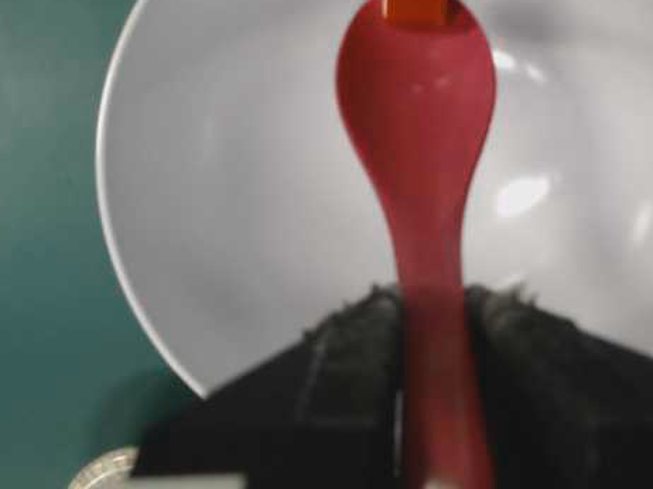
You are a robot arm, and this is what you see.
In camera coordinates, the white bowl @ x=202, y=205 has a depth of 0.259 meters.
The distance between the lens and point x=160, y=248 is 0.242 meters.
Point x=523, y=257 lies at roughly 0.265 meters from the camera.
